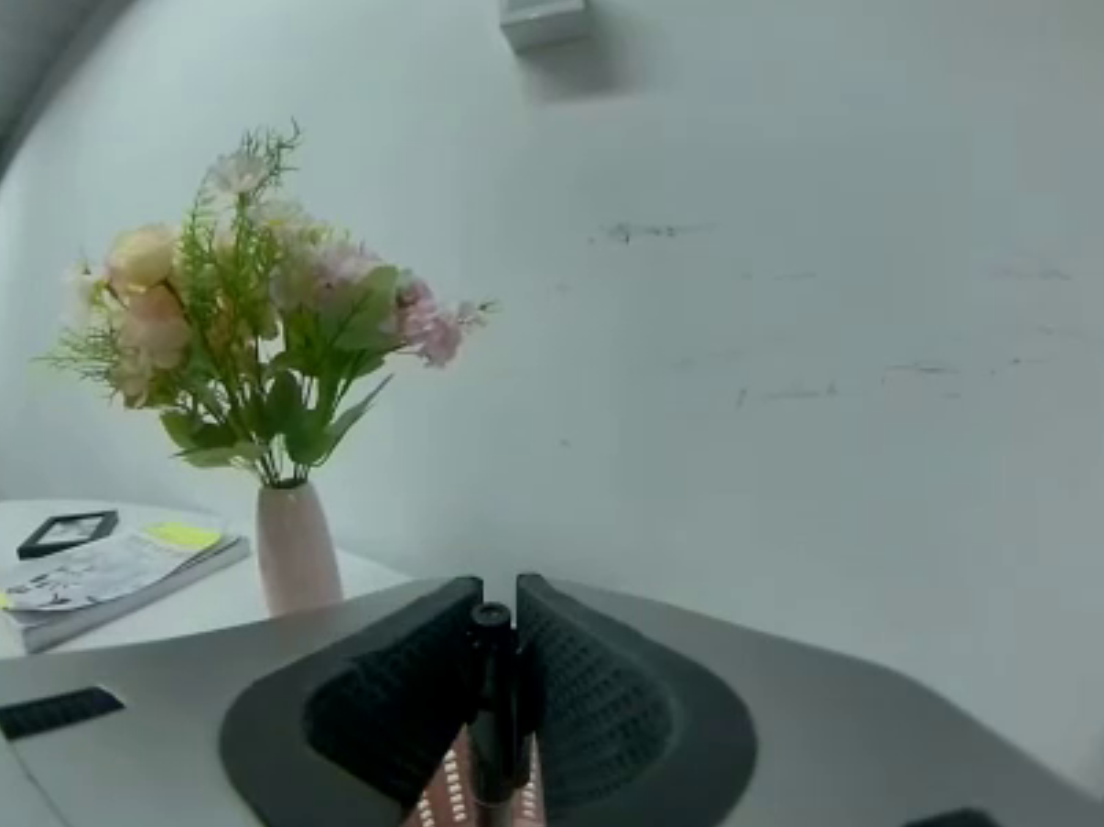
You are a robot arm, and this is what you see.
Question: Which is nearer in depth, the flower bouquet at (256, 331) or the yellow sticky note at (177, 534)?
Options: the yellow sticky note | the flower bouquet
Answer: the flower bouquet

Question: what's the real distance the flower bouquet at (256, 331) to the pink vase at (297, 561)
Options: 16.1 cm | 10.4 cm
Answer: 16.1 cm

